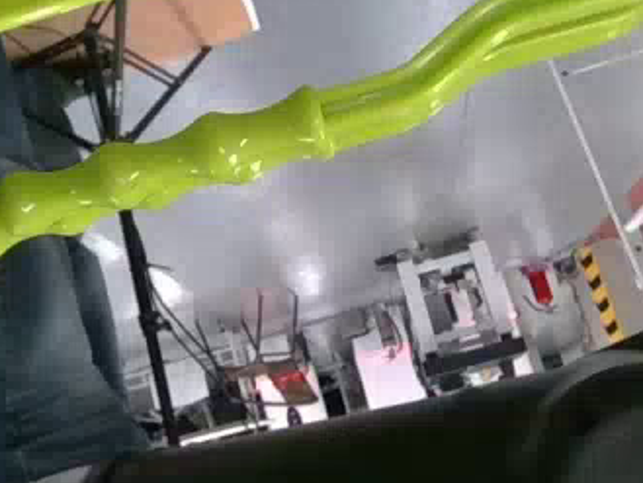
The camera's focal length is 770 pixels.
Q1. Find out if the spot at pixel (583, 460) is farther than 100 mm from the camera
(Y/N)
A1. Y

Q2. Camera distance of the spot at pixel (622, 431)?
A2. 21.1 cm or so.

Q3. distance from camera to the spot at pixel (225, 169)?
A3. Roughly 17.1 cm from the viewpoint.

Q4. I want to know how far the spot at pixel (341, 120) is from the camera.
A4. About 18.3 cm.

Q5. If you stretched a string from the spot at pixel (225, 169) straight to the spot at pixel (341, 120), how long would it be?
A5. approx 3.1 cm

